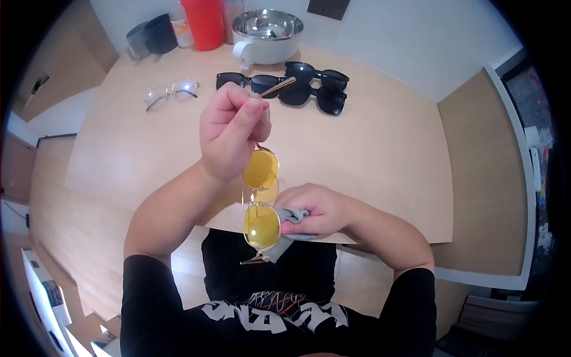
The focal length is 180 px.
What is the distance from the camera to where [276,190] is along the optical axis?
31.7 cm

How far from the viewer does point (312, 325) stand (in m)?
0.22

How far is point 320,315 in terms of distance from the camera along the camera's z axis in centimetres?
23.3

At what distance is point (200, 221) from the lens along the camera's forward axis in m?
0.28

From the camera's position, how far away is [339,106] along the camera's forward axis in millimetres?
347

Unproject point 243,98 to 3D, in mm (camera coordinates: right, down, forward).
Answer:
(-34, -85, 153)

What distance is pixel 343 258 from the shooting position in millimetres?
1088

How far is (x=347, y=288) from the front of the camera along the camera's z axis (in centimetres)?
100.4

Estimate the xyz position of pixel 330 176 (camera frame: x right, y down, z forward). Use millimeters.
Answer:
(93, -25, 332)

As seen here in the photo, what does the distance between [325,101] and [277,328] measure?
1.390 feet

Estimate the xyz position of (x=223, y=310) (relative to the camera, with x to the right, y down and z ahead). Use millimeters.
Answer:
(-95, 201, 248)

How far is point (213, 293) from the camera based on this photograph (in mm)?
473

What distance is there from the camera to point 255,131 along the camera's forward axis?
0.19m
